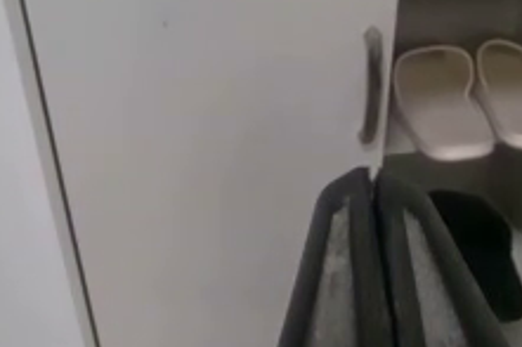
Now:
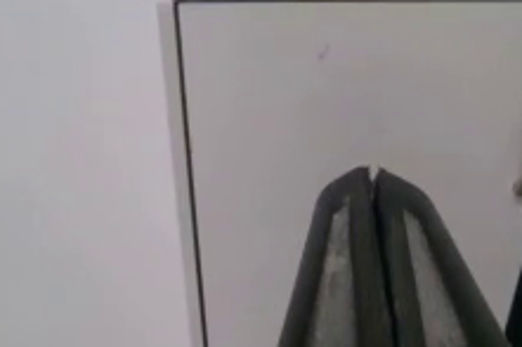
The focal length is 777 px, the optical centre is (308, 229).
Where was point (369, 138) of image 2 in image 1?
[221, 100]
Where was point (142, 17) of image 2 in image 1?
[2, 11]
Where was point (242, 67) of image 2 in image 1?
[90, 39]
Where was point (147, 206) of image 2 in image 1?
[28, 199]
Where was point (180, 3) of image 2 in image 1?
out of view
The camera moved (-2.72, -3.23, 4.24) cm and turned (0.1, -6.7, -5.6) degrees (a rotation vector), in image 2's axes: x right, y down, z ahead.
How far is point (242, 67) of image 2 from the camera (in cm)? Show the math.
Same point in image 1: (90, 39)
Lens distortion: small
Without the rotation = (90, 39) rotated by (-0.1, 6.7, 5.6) degrees = (204, 29)
Shift in x = 204 - 242 = -38 px
Pixels from centre = 204 - 308 = -104 px
Depth = (focal length * move right - pixels from centre * move ahead) / shift = (777 * (-2.72) - (-104) * 4.24) / (-38) = (-2113.44 - (-440.96)) / (-38) = -1672.48 / (-38) = 44.0 cm
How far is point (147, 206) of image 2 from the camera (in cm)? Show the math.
Same point in image 1: (28, 199)
Lens distortion: small
Without the rotation = (28, 199) rotated by (-0.1, 6.7, 5.6) degrees = (131, 179)
Shift in y = 179 - 206 = -27 px
Pixels from centre = 179 - 229 = -50 px
Depth = (focal length * move down - pixels from centre * move ahead) / shift = (777 * (-3.23) - (-50) * 4.24) / (-27) = (-2509.71 - (-212)) / (-27) = -2297.71 / (-27) = 85.1 cm
